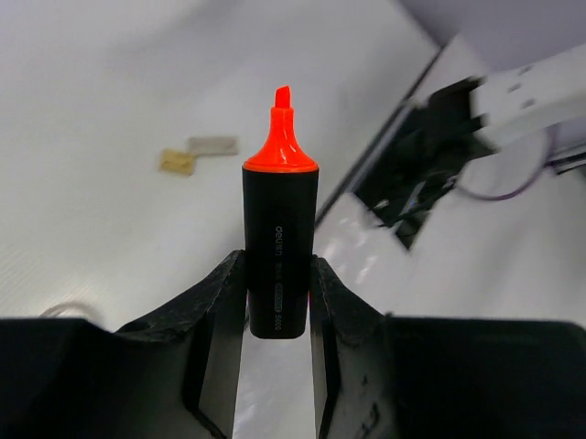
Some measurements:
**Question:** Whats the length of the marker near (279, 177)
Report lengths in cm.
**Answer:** 10.0 cm end to end.

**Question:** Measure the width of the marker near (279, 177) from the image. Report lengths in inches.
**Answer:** That'd be about 1.0 in.

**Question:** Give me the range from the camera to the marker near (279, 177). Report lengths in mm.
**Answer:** 125 mm from the camera.

